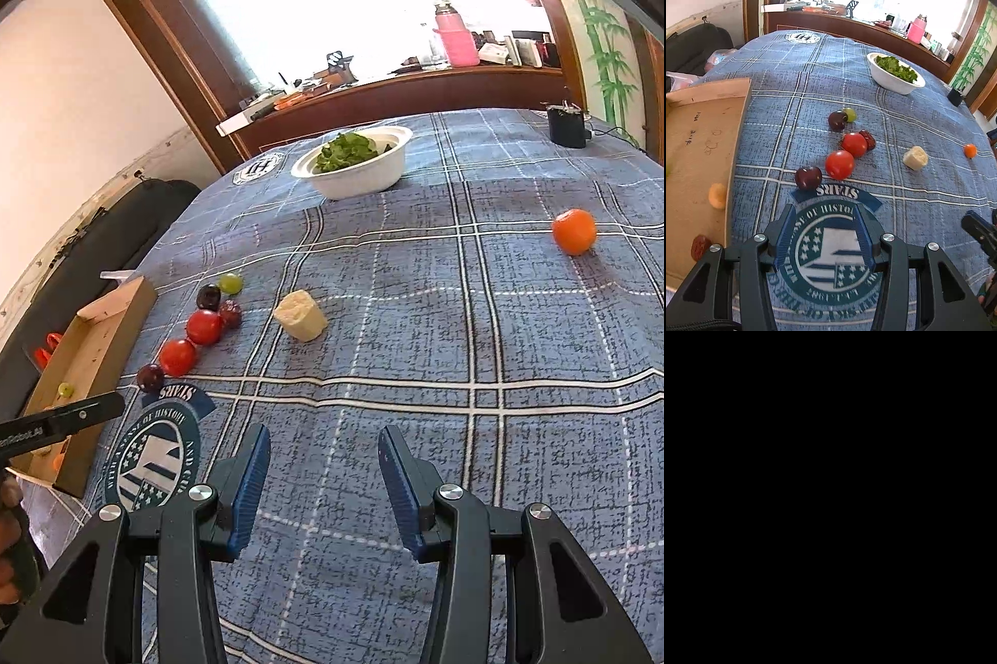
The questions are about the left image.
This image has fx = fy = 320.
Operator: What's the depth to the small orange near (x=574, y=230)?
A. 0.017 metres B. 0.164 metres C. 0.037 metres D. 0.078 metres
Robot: B.
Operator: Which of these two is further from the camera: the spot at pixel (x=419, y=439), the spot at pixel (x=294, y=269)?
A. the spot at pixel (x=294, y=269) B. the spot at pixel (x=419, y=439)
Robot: A.
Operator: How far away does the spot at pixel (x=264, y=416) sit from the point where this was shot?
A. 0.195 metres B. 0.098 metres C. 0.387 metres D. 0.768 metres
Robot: A.
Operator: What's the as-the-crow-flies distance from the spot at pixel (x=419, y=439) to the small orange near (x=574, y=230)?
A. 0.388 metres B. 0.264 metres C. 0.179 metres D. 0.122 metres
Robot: C.
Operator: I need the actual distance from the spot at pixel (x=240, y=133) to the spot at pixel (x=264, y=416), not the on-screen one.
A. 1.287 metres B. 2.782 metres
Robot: A.
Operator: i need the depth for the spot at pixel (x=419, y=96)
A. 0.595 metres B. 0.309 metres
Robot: A.
